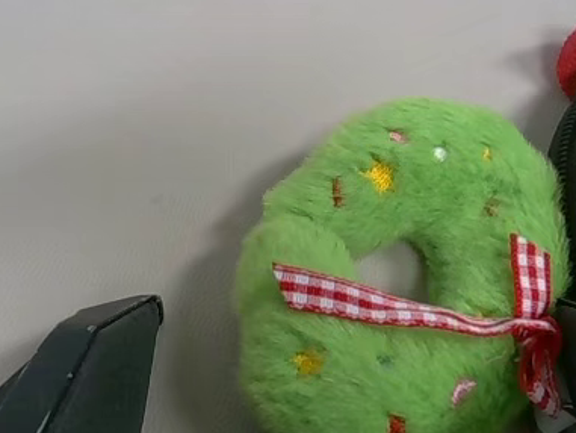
If I'm looking through this camera, how far away is the spot at (194, 285) (cm)? Number only.
Answer: 11.3
Pick the nearer of the spot at (112, 159) and the spot at (292, 415).
Answer: spot at (292, 415)
How far away does the spot at (407, 188) sit from the point where this was shot (cm)? Number only.
Answer: 10.6
How far away does the spot at (405, 186) sit from the point where this was shot (cm)? Number only.
Answer: 10.5
